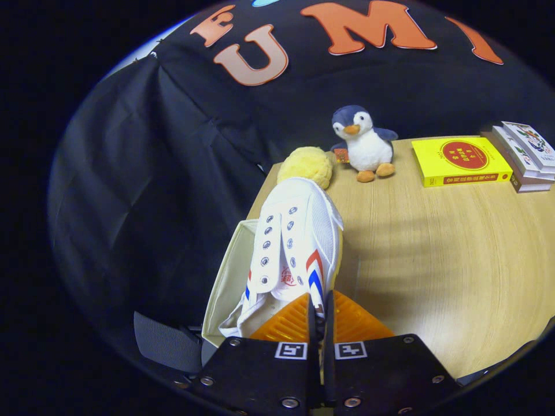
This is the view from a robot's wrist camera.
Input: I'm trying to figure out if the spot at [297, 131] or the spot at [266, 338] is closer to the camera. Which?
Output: the spot at [266, 338]
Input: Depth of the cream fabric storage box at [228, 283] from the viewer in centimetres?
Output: 31.5cm
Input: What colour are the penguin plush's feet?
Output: The penguin plush's feet are orange.
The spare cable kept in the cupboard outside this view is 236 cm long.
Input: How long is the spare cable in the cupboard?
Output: The spare cable is 236 cm long.
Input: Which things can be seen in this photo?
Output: There is a shoe, a pale box, a penguin plush, a fluffy yellow object, some books or boxes, a wooden table, dark fabric, large letters and a gripper.
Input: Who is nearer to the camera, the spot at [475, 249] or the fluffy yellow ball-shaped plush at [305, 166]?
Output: the spot at [475, 249]
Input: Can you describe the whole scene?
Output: A gripper with orange fingers is at a white shoe with red and blue stripes, next to a pale box at the edge of a wooden table. A penguin plush, a fluffy yellow object and some books or boxes sit further back. Dark fabric with large orange letters hangs behind the table.
